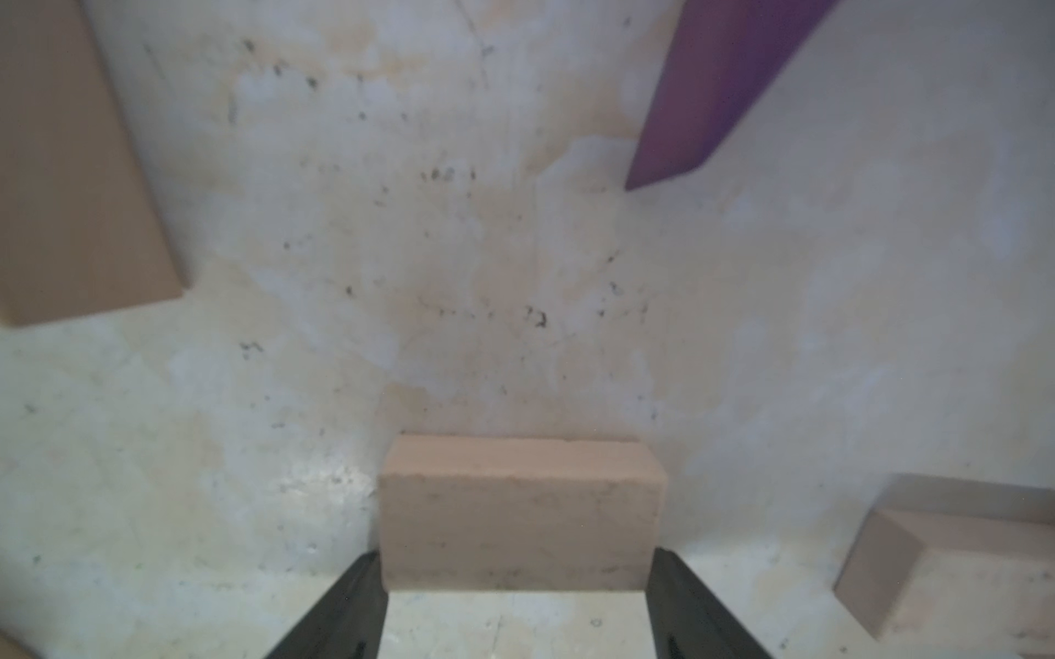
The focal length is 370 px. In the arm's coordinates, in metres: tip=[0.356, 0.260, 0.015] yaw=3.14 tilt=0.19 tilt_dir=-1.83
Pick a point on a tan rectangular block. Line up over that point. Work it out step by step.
Tan rectangular block: at (500, 513)
Spot straight below the gripper: (523, 550)
Offset right in the picture ≈ -0.006 m
Offset up in the picture ≈ 0.024 m
Picture right, in the arm's axes = (cos(yaw), sin(yaw)) = (cos(3.14), sin(3.14)) = (-1.000, 0.002)
Picture up, in the arm's axes = (-sin(yaw), cos(yaw)) = (-0.002, -1.000)
Move = offset right × picture right + offset up × picture up = -0.006 × (-1.000, 0.002) + 0.024 × (-0.002, -1.000) = (0.006, -0.024) m
Target = tip + move = (0.356, 0.260) + (0.006, -0.024) = (0.362, 0.236) m
Length of the move = √(0.006² + (-0.024)²) = 0.025 m
Lined up before the move (within 0.02 m)? 0.025 ≥ 0.02, so no
